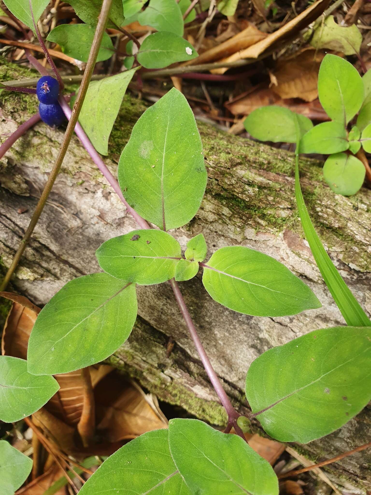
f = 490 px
I wonder if the surface at <275, 173> is further away from the camera than the surface at <242, 304>. Write 1 for yes and 0 for no.
1
What's the distance between the purple stem at <172, 282> and the green leaf at <165, 163>?
4.1cm
dist the surface at <159, 126> to the surface at <275, 173>?
5.5cm
Depth reading at the purple stem at <172, 282>?
17.2cm
How far off is the green leaf at <165, 163> from whoever took this picture?
16.3cm
